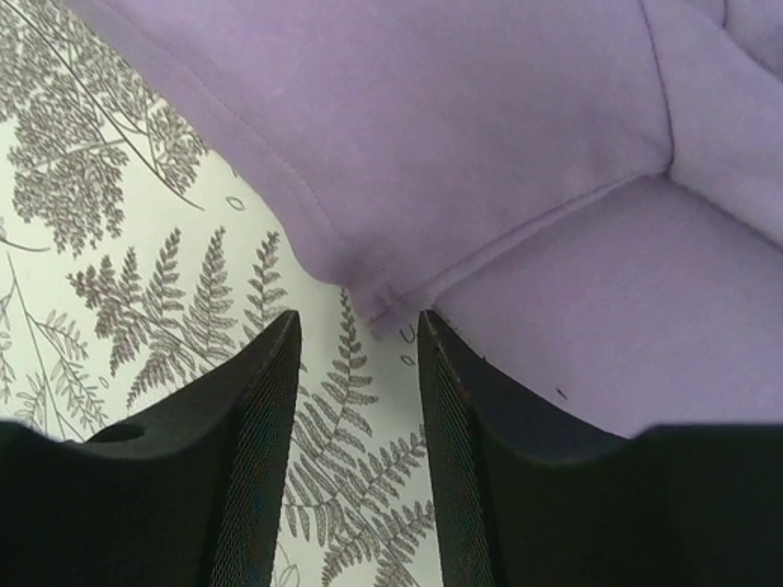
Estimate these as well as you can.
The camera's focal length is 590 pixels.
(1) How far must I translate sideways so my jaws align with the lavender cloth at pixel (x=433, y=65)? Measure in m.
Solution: 0.019 m to the right
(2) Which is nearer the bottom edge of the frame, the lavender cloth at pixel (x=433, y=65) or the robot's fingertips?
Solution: the robot's fingertips
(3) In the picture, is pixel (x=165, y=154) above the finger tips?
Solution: yes
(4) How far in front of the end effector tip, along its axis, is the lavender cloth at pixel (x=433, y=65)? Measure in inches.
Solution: 1.9 in
